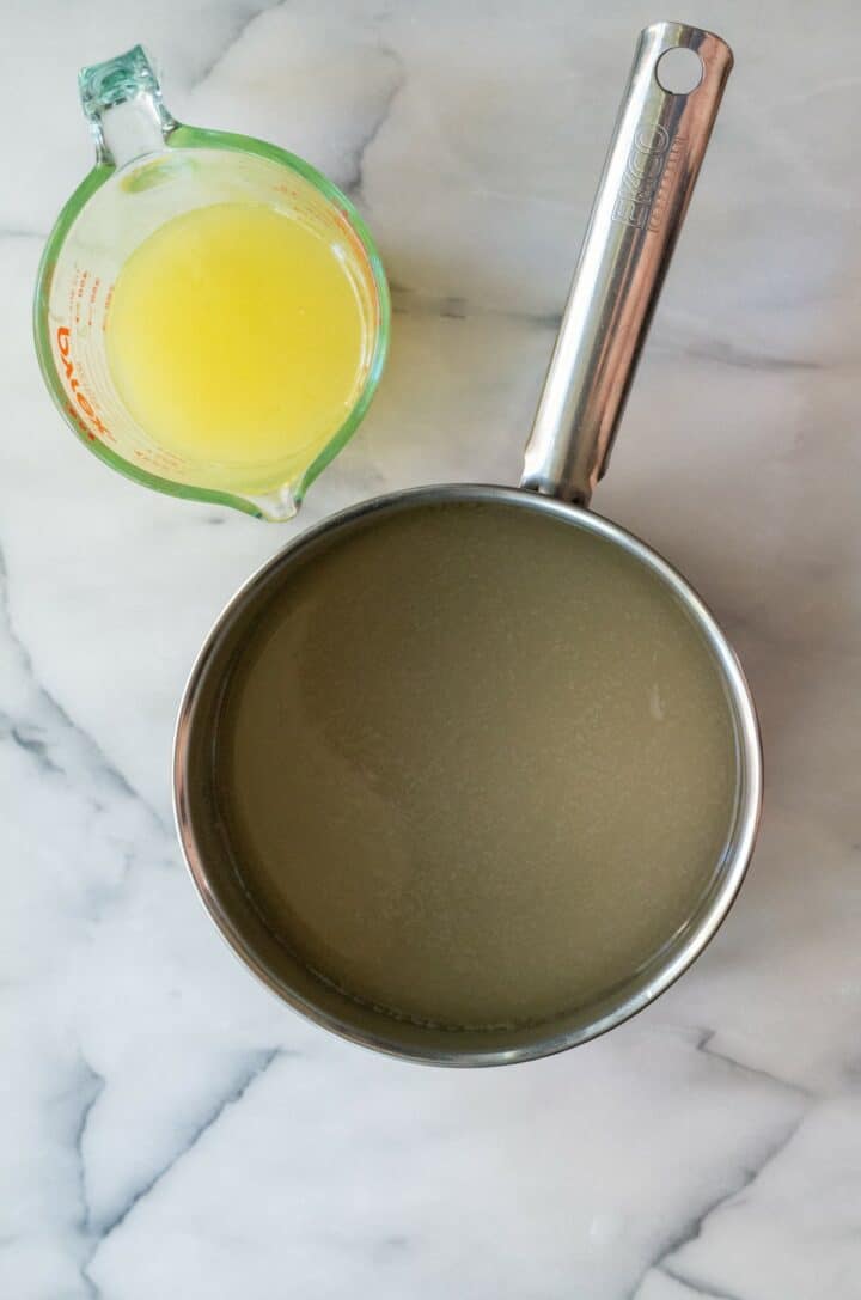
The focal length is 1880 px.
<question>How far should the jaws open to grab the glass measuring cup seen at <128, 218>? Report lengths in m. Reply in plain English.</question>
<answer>Width-wise, the glass measuring cup seen at <128, 218> comes in at 0.111 m.</answer>
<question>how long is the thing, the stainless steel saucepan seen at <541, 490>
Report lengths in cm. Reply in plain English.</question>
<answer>In real life, the stainless steel saucepan seen at <541, 490> is about 31.2 cm long.</answer>
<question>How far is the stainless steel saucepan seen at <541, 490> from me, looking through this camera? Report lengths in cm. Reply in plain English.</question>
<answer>From the viewpoint of this photo, the stainless steel saucepan seen at <541, 490> is 55.5 cm away.</answer>
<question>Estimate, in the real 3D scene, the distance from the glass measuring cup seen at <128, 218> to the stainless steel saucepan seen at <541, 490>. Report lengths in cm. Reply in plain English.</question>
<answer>The estimated distance from the stainless steel saucepan seen at <541, 490> to the glass measuring cup seen at <128, 218> is 17.3 cm.</answer>
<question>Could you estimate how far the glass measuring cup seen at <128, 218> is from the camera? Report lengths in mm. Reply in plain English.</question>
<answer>The glass measuring cup seen at <128, 218> sits 615 mm from the camera.</answer>
